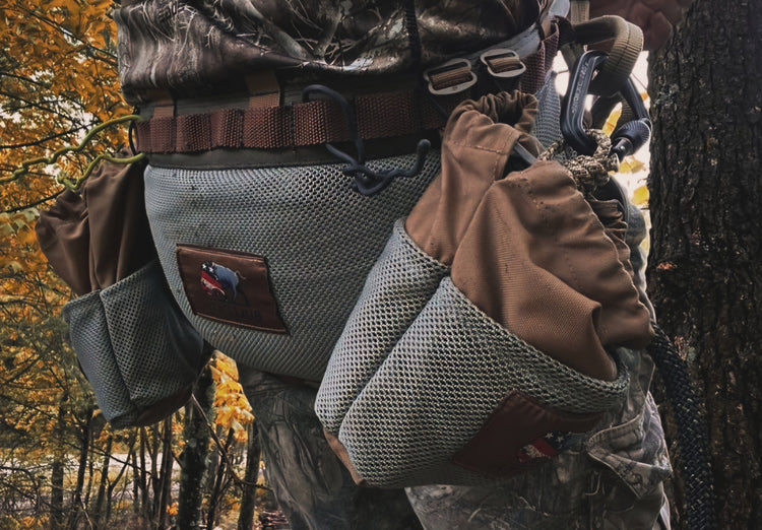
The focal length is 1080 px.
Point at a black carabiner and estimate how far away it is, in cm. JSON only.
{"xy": [577, 111], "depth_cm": 87.6}
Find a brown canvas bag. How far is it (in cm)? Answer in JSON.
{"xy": [484, 321], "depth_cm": 77.4}
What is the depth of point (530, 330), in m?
0.763
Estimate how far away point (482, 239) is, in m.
0.791
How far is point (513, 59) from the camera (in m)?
0.902
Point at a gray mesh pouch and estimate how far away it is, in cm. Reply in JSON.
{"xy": [452, 393], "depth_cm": 78.9}
